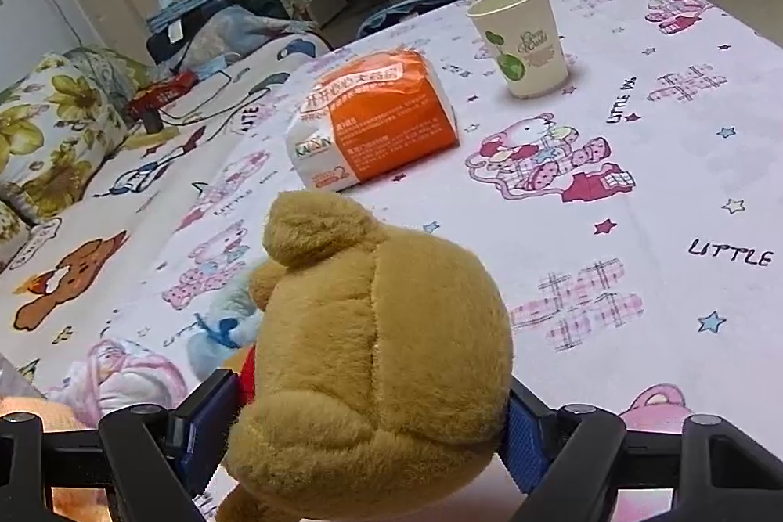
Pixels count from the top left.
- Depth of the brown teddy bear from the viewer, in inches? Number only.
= 4.1
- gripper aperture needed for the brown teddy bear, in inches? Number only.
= 1.9
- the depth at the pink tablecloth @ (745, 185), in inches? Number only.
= 8.8
